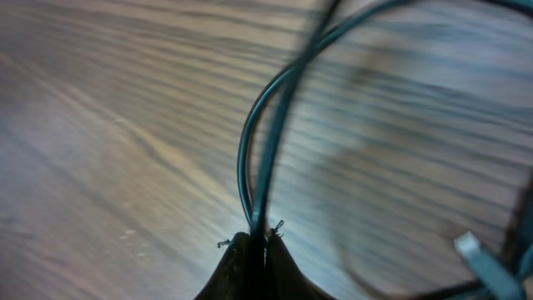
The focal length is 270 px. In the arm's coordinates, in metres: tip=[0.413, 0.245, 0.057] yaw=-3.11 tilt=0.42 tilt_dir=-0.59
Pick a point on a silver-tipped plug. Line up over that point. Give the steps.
Silver-tipped plug: at (483, 262)
Spot straight below the gripper: (302, 191)
Gap right in the picture ≈ 0.086 m
Gap up in the picture ≈ -0.022 m
Picture right, in the arm's axes = (cos(yaw), sin(yaw)) = (cos(-3.11), sin(-3.11)) = (-1.000, -0.032)
Picture up, in the arm's axes = (-sin(yaw), cos(yaw)) = (0.032, -1.000)
Move = gap right × picture right + gap up × picture up = 0.086 × (-1.000, -0.032) + (-0.022) × (0.032, -1.000) = (-0.087, 0.019) m
Target = tip + move = (0.413, 0.245) + (-0.087, 0.019) = (0.326, 0.264) m
Distance to move = √((-0.087)² + 0.019²) = 0.089 m
Lined up before the move (within 0.02 m)? 0.089 ≥ 0.02, so no
